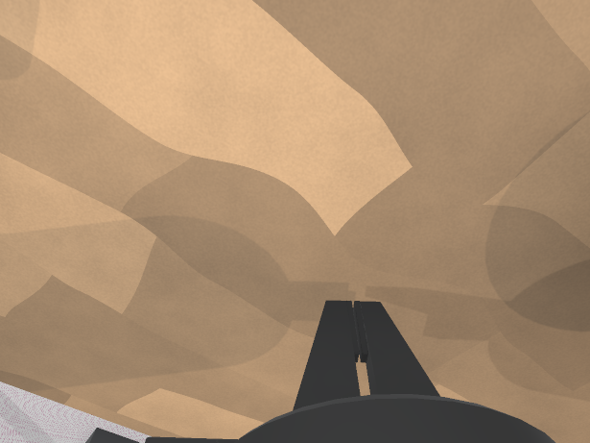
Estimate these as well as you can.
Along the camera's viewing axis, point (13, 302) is 140 millimeters out.
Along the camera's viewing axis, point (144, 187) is 112 millimeters out.
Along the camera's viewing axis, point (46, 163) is 109 millimeters out.
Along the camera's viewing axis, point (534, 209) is 112 millimeters out.
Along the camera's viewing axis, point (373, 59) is 91 millimeters out.
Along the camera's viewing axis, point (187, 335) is 147 millimeters out.
